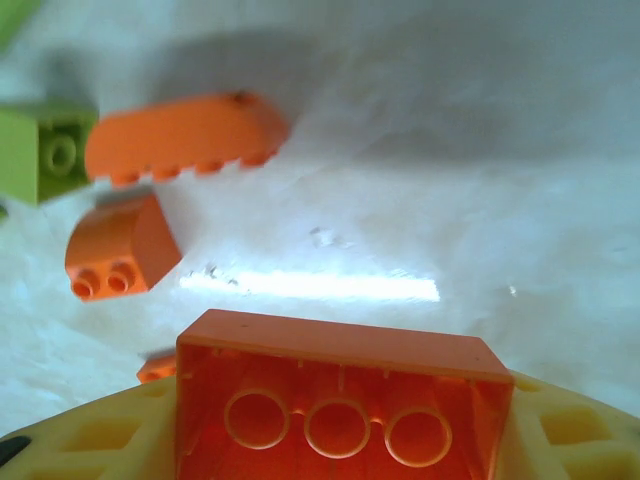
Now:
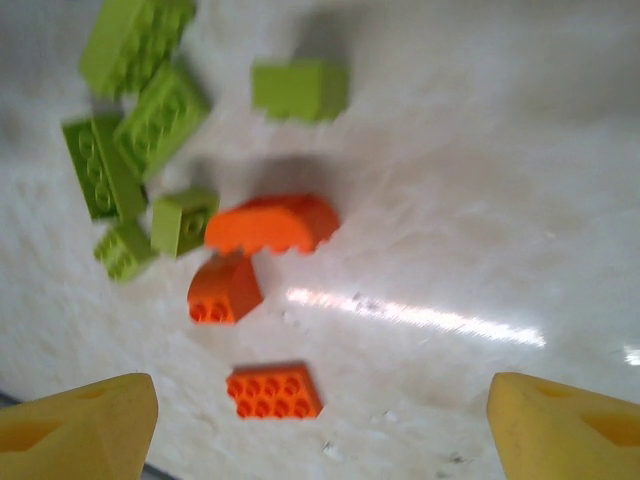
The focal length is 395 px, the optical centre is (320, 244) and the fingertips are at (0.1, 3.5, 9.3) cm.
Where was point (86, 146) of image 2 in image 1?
out of view
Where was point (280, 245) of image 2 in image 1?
[210, 162]
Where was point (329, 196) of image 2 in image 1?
[270, 93]
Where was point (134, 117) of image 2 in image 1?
out of view
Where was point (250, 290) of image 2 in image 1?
[163, 243]
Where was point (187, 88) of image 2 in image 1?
out of view
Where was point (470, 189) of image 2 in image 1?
[466, 62]
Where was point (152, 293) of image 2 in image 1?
[4, 276]
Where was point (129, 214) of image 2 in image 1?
out of view
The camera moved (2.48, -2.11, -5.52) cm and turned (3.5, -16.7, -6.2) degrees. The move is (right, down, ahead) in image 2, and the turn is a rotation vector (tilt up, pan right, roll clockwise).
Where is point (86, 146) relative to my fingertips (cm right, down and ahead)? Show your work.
Same point in image 1: out of view, so can't triangulate
Depth by eye ≈ 23.8 cm
Right of the camera ≈ -14.3 cm
Down from the camera ≈ -6.0 cm
From the fingertips = (right, down, depth) − fingertips = (-14.3, -6.0, 23.8) − (0.1, 3.5, 9.3) = (-14.4, -9.5, 14.5) cm
Would closing now pinch that exact spot? no
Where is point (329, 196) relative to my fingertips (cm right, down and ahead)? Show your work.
Same point in image 1: (270, 93)
Lens distortion: small
With the camera's turn undone = (270, 93) rotated by (-3.5, 16.7, 6.2) degrees = (401, 120)
Parallax in y = 120 − 196 = -76 px
Pixels from centre = 120 − 244 = -124 px
Depth = (focal length × move down − pixels from centre × move ahead) ÷ parallax = (395 × (-2.11) − (-124) × (-5.52)) ÷ (-76) = (-833.45 − 684.48) ÷ (-76) = -1517.93 ÷ (-76) = 20.0 cm
Right of the camera = (x − centre x) × depth ÷ focal length = (329 − 320) × 20.0 ÷ 395 = 0.5 cm
Down from the camera = (y − centre y) × depth ÷ focal length = (196 − 244) × 20.0 ÷ 395 = -2.4 cm
From the fingertips = (right, down, depth) − fingertips = (0.5, -2.4, 20.0) − (0.1, 3.5, 9.3) = (0.4, -5.9, 10.7) cm
Would closing now pinch that exact spot? no
